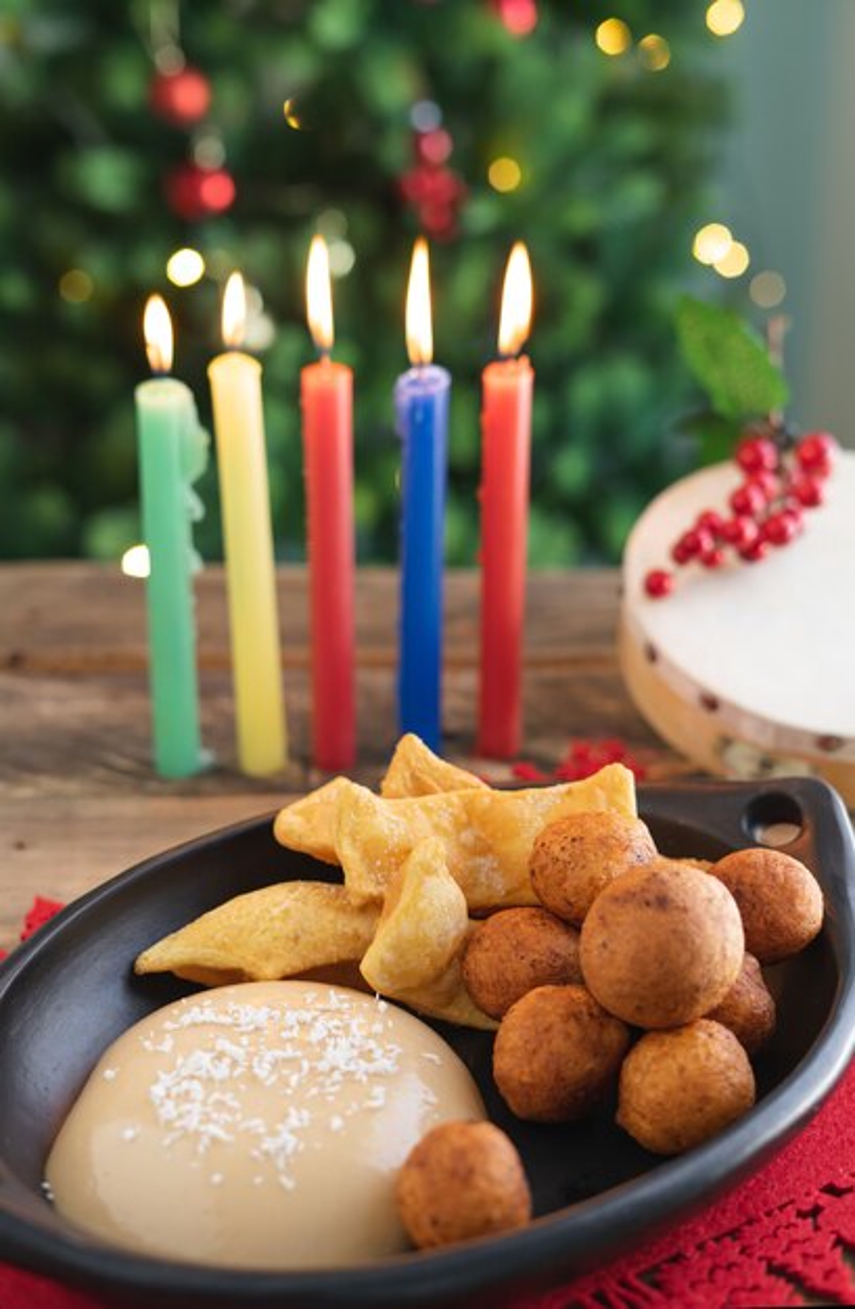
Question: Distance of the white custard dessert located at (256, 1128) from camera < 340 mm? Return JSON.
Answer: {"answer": false}

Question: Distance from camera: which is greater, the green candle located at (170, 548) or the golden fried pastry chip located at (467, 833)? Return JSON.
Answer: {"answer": "green candle"}

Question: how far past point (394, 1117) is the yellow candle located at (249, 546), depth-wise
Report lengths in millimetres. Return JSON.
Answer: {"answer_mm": 219}

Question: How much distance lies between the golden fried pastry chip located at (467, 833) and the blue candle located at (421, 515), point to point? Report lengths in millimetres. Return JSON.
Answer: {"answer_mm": 165}

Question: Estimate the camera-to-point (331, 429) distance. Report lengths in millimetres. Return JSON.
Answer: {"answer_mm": 827}

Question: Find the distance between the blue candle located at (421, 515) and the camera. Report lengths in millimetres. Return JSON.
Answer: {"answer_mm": 833}

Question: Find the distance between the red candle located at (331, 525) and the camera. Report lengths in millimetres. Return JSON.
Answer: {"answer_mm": 841}

